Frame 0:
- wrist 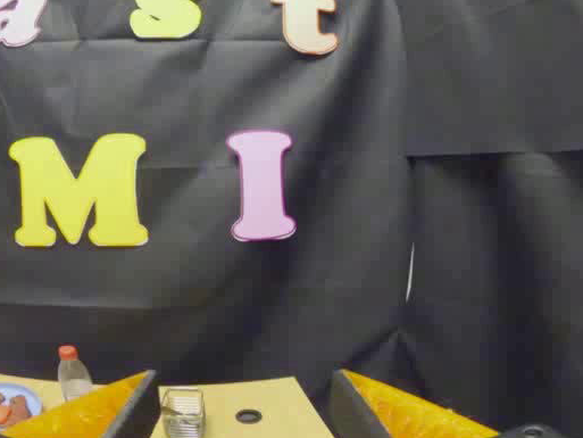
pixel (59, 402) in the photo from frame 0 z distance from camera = 60 centimetres.
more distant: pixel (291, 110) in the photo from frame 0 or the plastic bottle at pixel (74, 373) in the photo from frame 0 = Pixel (291, 110) in the photo from frame 0.
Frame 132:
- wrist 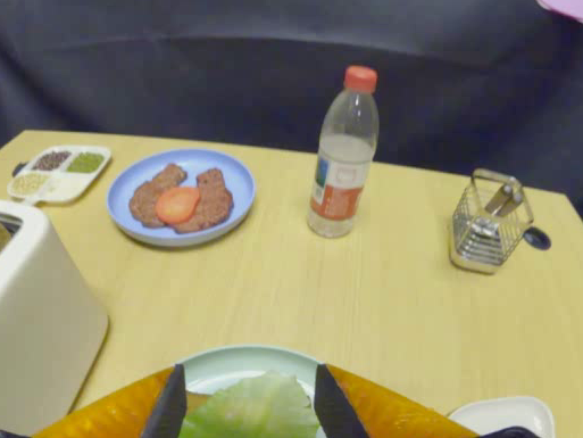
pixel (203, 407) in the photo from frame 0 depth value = 58 centimetres.
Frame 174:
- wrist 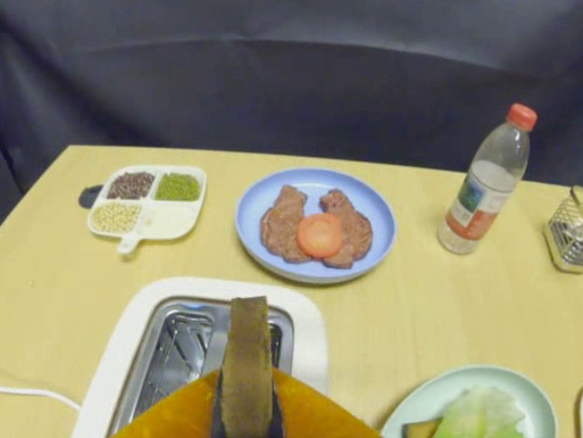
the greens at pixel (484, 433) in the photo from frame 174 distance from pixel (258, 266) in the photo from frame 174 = 34 centimetres.
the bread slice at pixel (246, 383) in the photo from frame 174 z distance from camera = 11 centimetres.
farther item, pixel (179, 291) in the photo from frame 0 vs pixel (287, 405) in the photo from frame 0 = Pixel (179, 291) in the photo from frame 0.
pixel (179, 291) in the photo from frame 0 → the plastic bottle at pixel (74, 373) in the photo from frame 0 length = 40 centimetres.
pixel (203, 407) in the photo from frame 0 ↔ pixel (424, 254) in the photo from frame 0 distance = 73 centimetres.
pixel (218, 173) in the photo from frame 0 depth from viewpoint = 90 centimetres.
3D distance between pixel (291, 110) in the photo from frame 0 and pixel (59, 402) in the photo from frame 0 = 102 centimetres.
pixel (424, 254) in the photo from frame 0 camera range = 99 centimetres.
